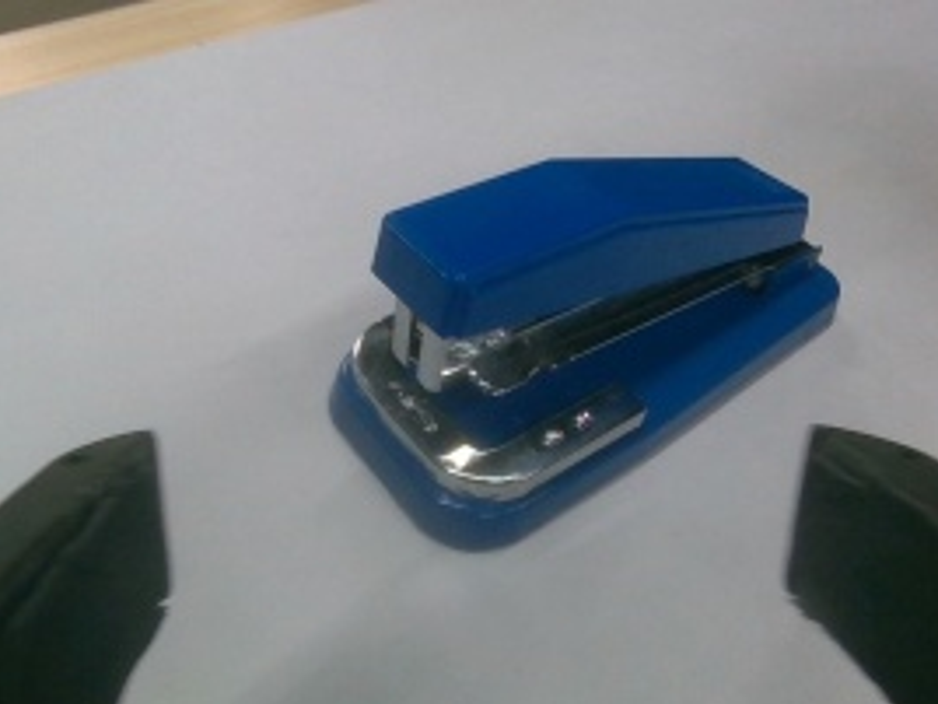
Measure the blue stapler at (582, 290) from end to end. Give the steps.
Physical size ~ 11.6 cm
Edges: (350, 444), (762, 172)
Size in the image = sqrt((762 - 350)**2 + (444 - 172)**2) = 494 px
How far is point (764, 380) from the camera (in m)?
0.188
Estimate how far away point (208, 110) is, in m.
0.259
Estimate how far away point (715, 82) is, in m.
0.290
